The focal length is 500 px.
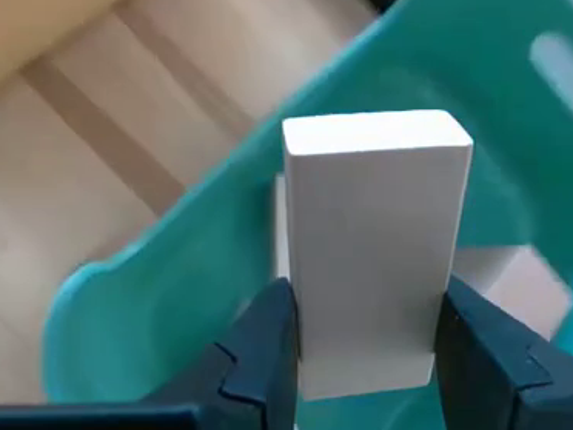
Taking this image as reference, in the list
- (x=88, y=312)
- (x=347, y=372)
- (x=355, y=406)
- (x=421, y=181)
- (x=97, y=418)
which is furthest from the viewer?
(x=355, y=406)

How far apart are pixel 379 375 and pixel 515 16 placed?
0.494ft

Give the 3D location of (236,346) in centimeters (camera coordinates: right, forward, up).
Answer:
(-0.7, 7.5, -2.0)

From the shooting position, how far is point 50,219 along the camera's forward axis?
0.636ft

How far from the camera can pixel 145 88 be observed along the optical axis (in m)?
0.207

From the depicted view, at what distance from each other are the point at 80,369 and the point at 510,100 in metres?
0.194

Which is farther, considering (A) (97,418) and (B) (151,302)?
(B) (151,302)

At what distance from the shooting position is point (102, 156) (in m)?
0.200

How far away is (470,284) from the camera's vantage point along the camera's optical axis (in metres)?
0.177

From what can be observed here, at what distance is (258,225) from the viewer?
0.687ft

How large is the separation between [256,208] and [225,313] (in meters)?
0.045

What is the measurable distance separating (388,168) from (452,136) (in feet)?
0.039

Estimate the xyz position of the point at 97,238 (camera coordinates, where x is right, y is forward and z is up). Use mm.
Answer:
(-73, 198, -9)

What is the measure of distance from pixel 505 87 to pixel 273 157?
0.105 metres

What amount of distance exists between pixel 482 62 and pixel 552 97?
3.2 cm

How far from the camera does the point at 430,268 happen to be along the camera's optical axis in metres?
0.088

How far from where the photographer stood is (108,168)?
20.1 centimetres

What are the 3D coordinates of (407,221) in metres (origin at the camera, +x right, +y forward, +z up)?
(0.020, 0.083, -0.001)

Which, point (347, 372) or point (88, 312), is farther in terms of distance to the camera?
point (88, 312)

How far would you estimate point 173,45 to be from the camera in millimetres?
212

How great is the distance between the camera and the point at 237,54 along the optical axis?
219 mm

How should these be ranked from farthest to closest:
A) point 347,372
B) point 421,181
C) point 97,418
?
point 347,372 > point 421,181 > point 97,418

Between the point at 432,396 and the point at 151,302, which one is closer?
the point at 151,302
